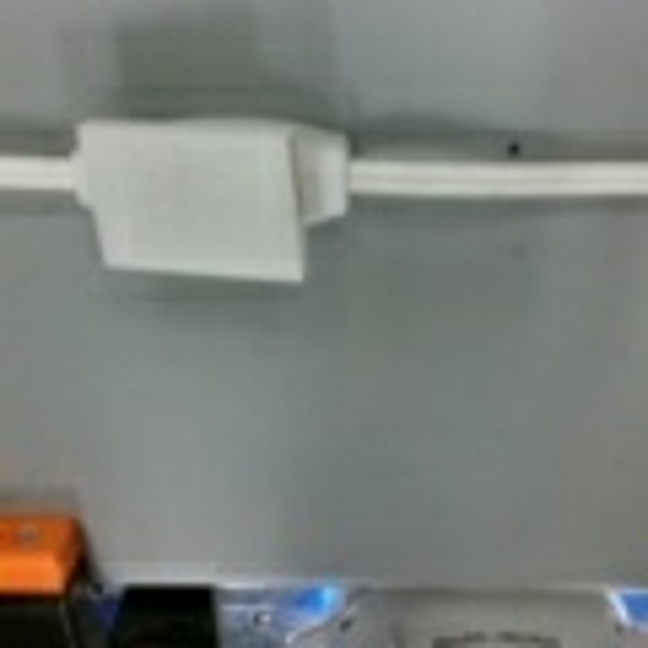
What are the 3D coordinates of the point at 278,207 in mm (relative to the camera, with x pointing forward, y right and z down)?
(159, -14, -28)

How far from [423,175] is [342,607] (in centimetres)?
27.2

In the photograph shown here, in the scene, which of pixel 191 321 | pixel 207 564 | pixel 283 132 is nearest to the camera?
pixel 283 132

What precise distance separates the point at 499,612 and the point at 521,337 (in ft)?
0.61

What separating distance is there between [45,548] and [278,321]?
92mm

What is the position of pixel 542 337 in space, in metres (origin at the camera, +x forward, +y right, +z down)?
(0.201, 0.047, -0.003)

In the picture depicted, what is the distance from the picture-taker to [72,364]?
0.690 feet

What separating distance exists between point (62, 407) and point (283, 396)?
5.9 centimetres

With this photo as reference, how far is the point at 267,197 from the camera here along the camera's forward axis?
0.520ft

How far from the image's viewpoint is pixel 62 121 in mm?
181

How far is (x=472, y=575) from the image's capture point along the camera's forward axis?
241 mm

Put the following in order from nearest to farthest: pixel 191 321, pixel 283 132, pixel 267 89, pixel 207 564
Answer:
pixel 283 132 → pixel 267 89 → pixel 191 321 → pixel 207 564

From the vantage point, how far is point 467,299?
19.7cm

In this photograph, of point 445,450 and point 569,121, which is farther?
point 445,450

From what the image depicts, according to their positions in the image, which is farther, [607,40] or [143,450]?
[143,450]

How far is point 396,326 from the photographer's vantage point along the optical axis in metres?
0.20

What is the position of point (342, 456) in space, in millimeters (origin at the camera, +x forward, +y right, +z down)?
(222, -2, 29)

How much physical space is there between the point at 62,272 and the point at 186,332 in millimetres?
32

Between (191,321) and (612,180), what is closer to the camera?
(612,180)

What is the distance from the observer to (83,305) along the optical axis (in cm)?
20.2

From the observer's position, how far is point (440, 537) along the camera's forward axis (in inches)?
9.22

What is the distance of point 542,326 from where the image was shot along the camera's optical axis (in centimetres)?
20.0

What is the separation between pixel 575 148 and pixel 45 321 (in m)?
0.13
